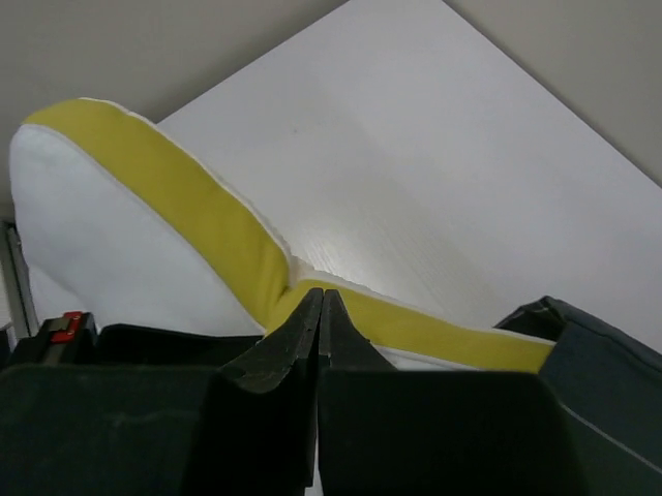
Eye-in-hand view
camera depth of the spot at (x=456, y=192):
47 centimetres
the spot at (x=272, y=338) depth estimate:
10 centimetres
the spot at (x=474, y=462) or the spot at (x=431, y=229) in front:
The spot at (x=474, y=462)
